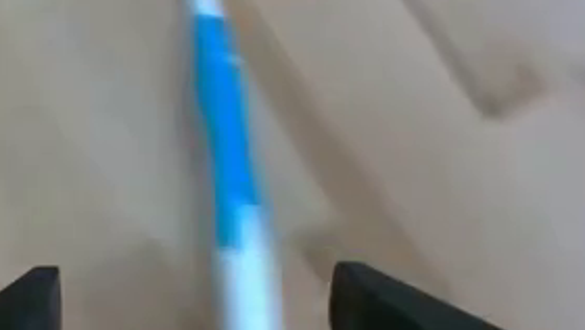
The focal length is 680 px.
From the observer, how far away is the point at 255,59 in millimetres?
182

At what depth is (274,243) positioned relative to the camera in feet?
0.578

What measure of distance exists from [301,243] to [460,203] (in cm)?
4.0

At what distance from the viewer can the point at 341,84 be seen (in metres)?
0.183

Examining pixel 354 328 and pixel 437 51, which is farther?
pixel 437 51

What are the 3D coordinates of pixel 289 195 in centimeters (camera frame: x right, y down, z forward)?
(-0.1, 0.8, 17.8)

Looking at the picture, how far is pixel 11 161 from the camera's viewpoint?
17.4 cm

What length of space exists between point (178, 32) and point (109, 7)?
0.81 inches

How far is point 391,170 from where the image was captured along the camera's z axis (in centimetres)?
18.1

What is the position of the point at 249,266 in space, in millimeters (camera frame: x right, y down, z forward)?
(-11, 25, 171)

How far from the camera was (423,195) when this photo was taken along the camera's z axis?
0.180 metres

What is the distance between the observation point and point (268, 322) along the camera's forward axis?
0.561 ft

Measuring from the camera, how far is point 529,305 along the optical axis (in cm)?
17.9

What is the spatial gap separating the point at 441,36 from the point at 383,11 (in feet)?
0.052

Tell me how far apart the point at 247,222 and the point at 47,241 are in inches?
2.10

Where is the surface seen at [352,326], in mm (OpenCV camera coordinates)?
(9, 26, 112)

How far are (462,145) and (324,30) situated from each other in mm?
45

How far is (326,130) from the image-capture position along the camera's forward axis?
0.593 ft

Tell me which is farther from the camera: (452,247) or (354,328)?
(452,247)

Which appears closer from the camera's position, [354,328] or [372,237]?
[354,328]

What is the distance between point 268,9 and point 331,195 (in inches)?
2.03
